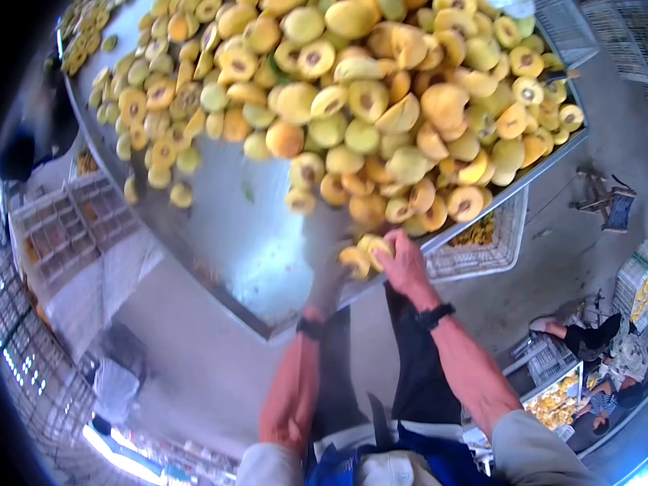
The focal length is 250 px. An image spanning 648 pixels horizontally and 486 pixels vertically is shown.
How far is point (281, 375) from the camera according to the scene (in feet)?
1.174

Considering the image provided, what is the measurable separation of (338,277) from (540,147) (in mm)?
476

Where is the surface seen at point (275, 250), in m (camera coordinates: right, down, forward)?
(-0.119, 0.018, 0.605)

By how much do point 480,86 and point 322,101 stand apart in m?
0.245

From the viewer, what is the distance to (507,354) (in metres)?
1.225

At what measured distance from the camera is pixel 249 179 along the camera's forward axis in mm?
529

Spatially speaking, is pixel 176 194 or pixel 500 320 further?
pixel 500 320

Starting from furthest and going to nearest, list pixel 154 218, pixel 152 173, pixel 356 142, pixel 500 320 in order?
pixel 500 320, pixel 154 218, pixel 152 173, pixel 356 142

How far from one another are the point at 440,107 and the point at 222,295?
0.712m

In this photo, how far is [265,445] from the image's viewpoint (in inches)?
9.56

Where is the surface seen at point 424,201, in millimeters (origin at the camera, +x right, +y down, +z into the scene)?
(177, -75, 412)

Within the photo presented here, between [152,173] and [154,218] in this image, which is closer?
[152,173]

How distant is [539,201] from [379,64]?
3.267 ft

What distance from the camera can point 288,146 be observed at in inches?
16.76

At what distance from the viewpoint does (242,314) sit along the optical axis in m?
0.701

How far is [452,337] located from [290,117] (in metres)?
0.444

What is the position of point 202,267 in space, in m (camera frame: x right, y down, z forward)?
(-0.352, 0.066, 0.651)

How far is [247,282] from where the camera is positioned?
66.3 centimetres

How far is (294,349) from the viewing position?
1.312 feet

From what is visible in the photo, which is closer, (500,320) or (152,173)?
(152,173)

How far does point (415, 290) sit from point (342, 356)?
1.487ft

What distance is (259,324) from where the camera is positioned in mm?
700

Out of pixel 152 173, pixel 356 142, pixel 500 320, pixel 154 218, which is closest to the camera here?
pixel 356 142
